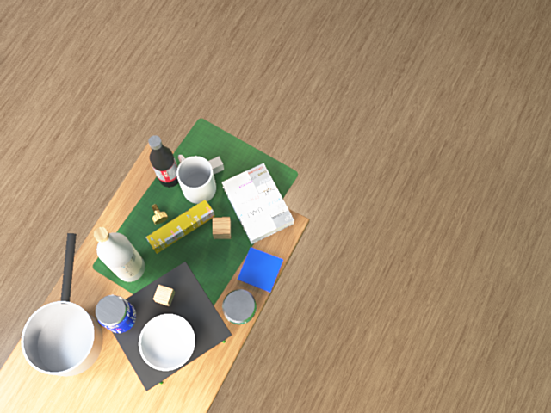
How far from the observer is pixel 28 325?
153.7 cm

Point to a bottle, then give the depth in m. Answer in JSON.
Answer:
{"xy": [163, 163], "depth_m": 1.603}

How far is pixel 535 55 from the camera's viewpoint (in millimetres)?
2969

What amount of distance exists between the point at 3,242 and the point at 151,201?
1248mm

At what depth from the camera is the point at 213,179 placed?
1.666m

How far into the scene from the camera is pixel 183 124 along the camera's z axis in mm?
2853

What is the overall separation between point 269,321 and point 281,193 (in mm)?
962

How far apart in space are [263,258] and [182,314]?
290 millimetres

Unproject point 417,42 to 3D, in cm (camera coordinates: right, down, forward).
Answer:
(66.4, -76.5, 299.3)

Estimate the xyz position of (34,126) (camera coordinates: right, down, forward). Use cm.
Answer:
(-106.8, -35.4, 285.0)

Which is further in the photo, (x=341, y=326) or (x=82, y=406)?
(x=341, y=326)

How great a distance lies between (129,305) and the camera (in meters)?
1.419

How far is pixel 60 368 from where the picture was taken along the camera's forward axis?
158.2 cm

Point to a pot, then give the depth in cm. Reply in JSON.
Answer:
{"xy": [63, 330], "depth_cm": 161.3}

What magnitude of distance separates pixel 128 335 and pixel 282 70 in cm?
177.8

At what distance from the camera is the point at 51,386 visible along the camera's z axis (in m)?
1.571

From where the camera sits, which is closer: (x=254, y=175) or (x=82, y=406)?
(x=82, y=406)

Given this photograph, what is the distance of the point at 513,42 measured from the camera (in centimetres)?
299.2

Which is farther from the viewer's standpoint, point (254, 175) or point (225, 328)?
point (254, 175)
